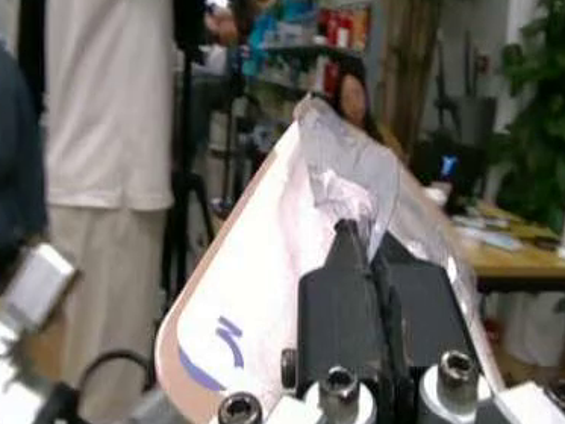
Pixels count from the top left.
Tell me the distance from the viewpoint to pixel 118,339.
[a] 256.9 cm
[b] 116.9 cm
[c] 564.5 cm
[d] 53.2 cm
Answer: b
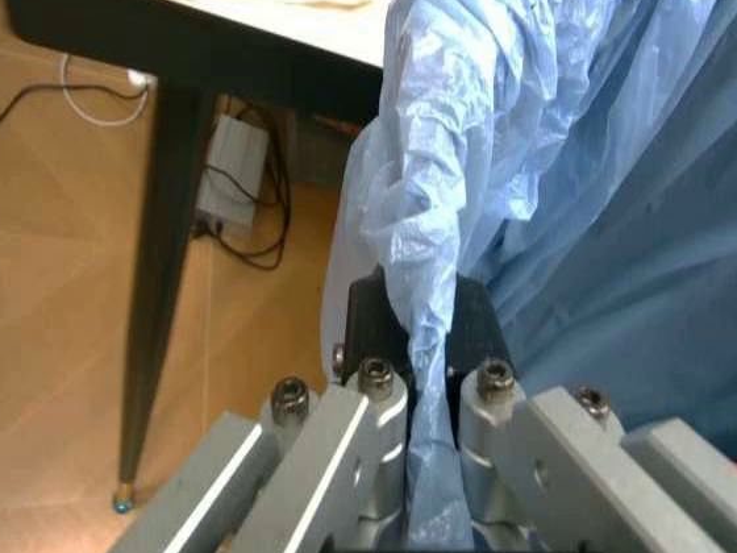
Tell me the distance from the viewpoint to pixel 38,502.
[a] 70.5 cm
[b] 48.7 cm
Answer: a
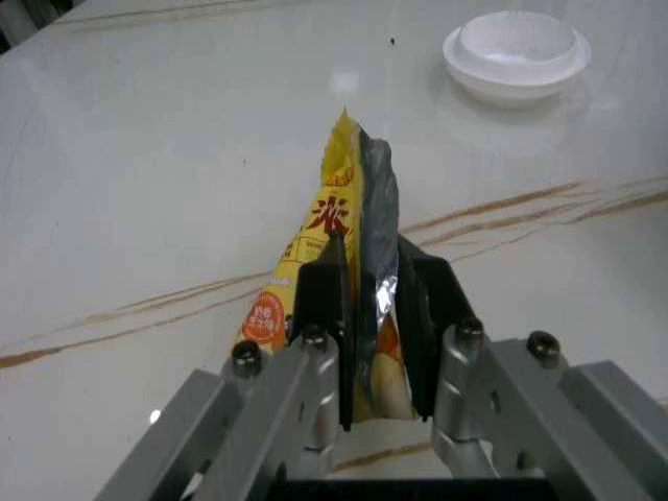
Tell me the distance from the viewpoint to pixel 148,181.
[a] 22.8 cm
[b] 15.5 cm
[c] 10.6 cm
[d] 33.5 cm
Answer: a
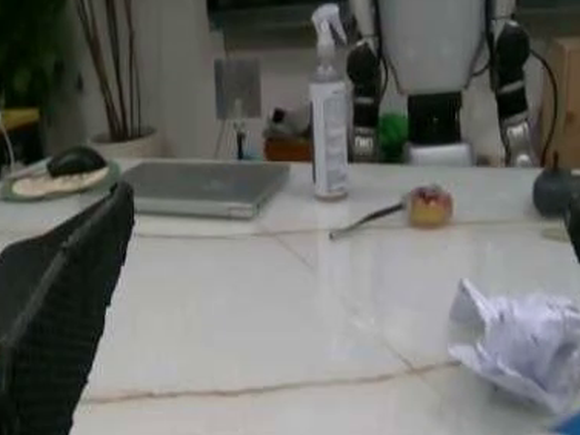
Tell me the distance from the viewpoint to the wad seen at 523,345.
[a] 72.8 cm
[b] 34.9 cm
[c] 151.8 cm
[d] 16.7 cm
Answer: b
